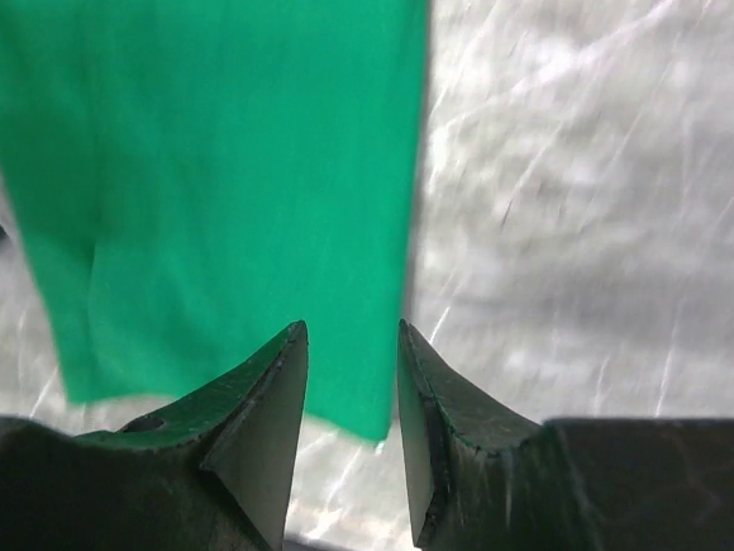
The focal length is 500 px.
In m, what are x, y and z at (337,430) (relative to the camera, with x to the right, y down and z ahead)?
(-0.014, 0.075, 0.241)

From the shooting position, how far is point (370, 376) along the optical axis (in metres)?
0.224

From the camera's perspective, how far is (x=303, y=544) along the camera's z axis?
27.2cm

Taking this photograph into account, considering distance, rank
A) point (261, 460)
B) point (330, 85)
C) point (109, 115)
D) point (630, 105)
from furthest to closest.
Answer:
point (109, 115) > point (330, 85) > point (630, 105) > point (261, 460)

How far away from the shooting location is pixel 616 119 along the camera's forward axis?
168 mm

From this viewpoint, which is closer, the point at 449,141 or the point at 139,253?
the point at 449,141

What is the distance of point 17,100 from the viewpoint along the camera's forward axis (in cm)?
22.5

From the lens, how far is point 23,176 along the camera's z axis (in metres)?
0.239

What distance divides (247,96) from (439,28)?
0.079 meters

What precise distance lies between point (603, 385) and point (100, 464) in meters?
0.198

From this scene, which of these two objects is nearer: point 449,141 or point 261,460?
point 261,460

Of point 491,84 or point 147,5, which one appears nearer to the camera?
point 491,84

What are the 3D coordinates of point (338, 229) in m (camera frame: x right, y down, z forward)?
(-0.012, -0.019, 0.205)

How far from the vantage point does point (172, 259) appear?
230 millimetres

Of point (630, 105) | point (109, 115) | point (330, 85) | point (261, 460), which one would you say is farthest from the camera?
point (109, 115)

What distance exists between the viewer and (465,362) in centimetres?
21.2

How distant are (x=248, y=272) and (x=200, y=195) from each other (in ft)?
0.130

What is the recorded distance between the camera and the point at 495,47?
0.171 meters

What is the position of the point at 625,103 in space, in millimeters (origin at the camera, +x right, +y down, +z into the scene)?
(87, -58, 166)

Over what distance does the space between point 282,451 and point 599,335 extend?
137 millimetres

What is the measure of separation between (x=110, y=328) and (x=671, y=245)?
0.253 metres

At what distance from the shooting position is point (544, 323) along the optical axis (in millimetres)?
197

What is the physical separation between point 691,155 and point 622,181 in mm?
23
